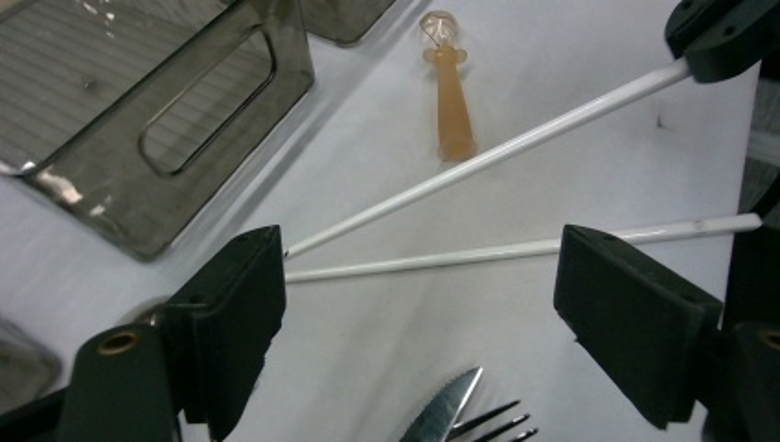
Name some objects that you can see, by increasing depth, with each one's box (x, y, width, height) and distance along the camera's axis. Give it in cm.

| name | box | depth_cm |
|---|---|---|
| transparent gray plastic bin | [0, 0, 315, 260] | 14.9 |
| knife | [401, 366, 81, 76] | 15.5 |
| white rod | [285, 214, 477, 70] | 19.5 |

